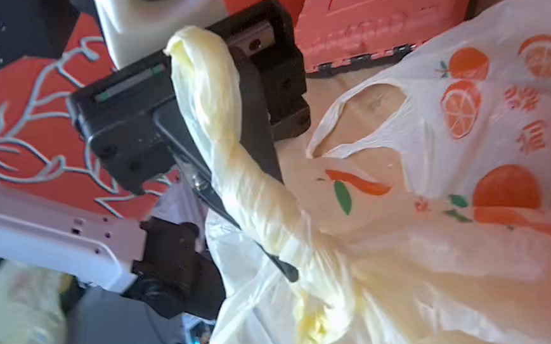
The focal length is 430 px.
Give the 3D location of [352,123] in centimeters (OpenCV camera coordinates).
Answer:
(10.3, -5.9, 55.7)

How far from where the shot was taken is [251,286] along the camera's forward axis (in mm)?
184

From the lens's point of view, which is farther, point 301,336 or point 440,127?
point 440,127

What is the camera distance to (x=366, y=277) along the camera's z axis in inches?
6.14

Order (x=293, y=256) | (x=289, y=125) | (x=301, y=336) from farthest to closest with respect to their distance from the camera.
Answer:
(x=289, y=125) > (x=301, y=336) > (x=293, y=256)

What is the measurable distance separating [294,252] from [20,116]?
2.212ft

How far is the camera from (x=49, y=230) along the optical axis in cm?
42.3

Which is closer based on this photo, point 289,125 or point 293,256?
point 293,256

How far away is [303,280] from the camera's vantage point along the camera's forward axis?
158 mm

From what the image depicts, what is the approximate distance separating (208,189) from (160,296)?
330mm

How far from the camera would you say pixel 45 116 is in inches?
27.62

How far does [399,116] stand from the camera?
49.9 cm

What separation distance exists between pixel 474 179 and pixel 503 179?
27 mm

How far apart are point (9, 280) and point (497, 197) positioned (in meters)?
0.880

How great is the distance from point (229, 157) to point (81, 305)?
0.823 meters

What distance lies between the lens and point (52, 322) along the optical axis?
801mm

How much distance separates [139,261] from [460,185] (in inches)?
13.15

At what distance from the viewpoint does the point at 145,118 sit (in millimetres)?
178

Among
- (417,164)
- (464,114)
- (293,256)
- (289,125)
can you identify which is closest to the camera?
(293,256)

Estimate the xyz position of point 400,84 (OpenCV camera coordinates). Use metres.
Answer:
(0.150, -0.096, 0.497)

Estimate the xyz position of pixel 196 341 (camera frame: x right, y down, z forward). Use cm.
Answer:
(-9.8, 20.5, 55.6)

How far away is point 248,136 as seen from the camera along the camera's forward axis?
0.167 meters
